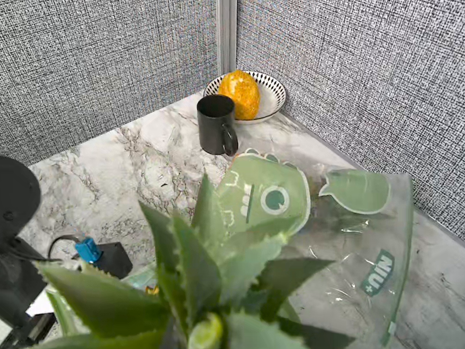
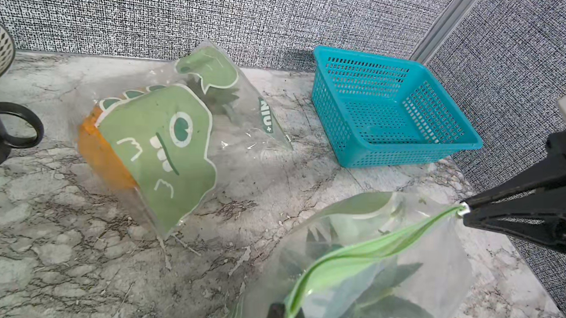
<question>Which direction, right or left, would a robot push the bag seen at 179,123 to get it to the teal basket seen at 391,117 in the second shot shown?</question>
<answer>Right</answer>
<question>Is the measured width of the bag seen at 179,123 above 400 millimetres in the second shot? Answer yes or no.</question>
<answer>No</answer>
